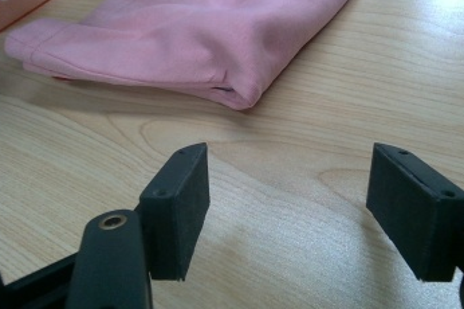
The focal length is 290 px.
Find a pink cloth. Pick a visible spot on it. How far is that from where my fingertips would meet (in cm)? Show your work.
Where the fingertips would meet: pixel (286, 164), depth ≈ 11.2 cm
Pink cloth: pixel (204, 42), depth ≈ 14.0 cm
Forward = object depth − fingertip depth = 14.0 − 11.2 = 2.8 cm
Right of the fingertips ≈ -3.7 cm
Down from the fingertips ≈ -5.7 cm
Straight-line distance = √(forward² + right² + down²) = √(2.8² + (-3.7)² + (-5.7)²) = 7.3 cm
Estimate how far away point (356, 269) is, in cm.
10.2
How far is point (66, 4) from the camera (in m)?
0.273
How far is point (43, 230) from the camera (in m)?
0.129
